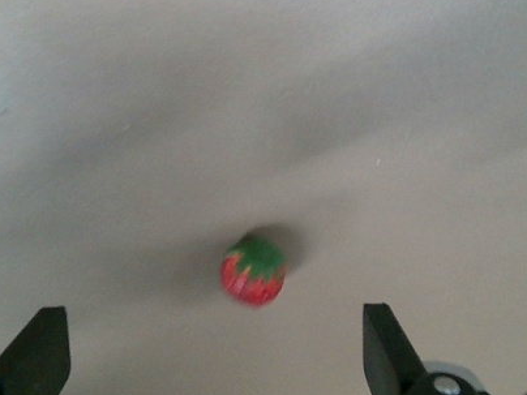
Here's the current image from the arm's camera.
**To grab the small red strawberry, do I steer left or right?**
Hmm, right.

**Tell me whether the jaws would still fall short of the small red strawberry once pushed 4.8 centimeters along their axis. Return a boolean.**
true

